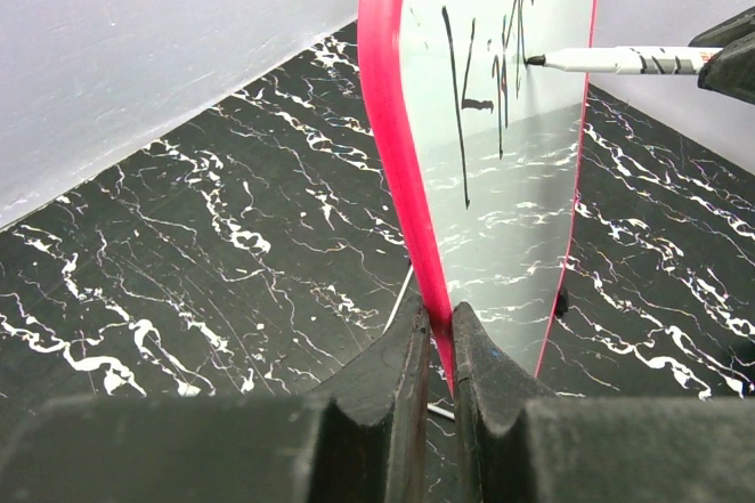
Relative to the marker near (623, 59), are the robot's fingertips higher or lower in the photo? Lower.
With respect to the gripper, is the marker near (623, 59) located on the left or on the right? Right.
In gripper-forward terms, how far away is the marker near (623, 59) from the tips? 86mm.
